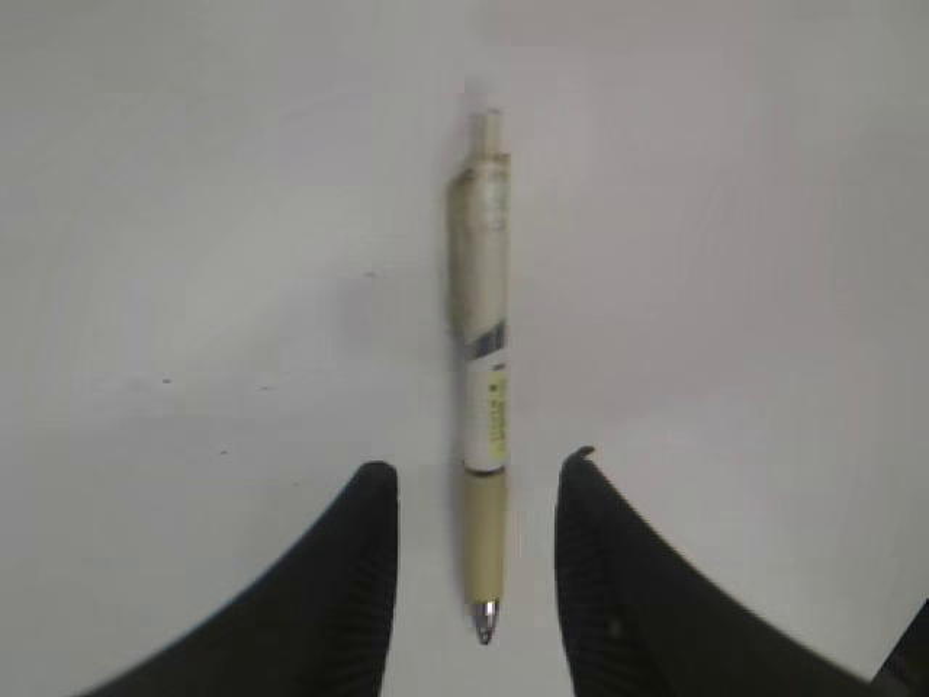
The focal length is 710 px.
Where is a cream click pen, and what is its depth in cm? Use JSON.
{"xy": [486, 391], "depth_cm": 18.8}
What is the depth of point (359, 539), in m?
0.091
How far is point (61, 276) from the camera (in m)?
0.176
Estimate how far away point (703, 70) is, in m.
0.179
